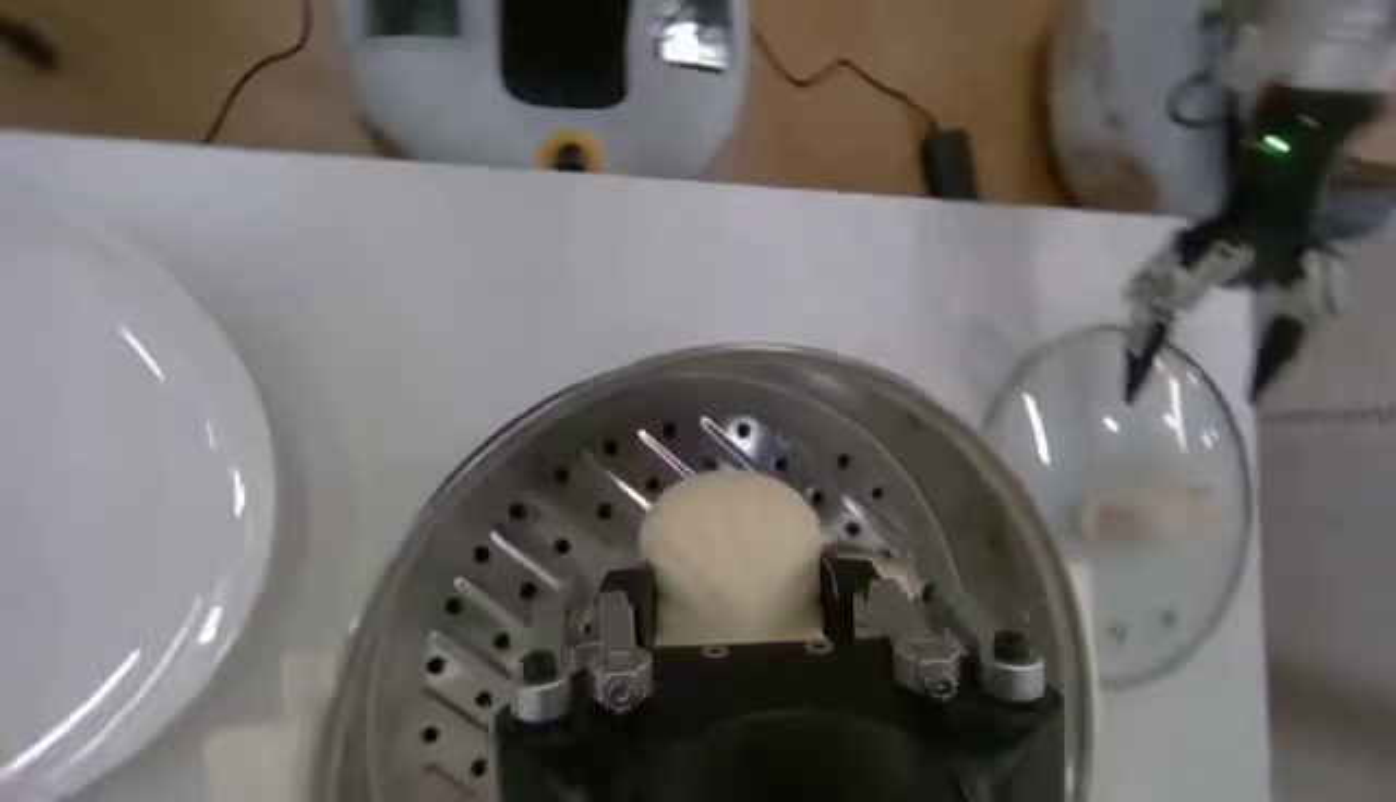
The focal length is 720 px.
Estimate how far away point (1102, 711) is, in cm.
57.1
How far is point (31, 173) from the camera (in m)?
0.370
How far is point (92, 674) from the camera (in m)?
0.373
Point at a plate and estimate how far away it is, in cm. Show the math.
Location: (107, 545)
Endpoints: (138, 249), (138, 750)
Size in pixels = 750 - 249 = 501 px
Actual size ≈ 25.9 cm
Distance = focal length · actual size / size in pixels = 720 · 25.9 / 501 = 37.2 cm
